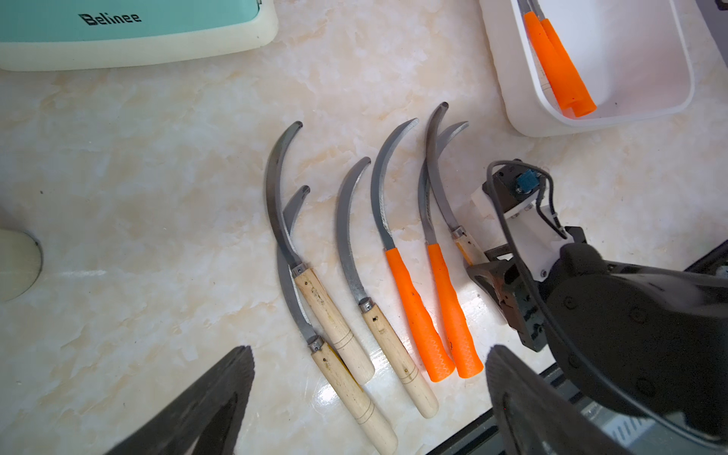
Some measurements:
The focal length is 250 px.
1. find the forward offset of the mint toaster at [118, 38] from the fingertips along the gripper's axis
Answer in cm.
22.8 centimeters forward.
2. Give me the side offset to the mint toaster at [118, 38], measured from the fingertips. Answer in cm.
23.9 centimeters left, approximately.
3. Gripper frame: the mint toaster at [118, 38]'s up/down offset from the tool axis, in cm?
Go 12.1 centimeters up.
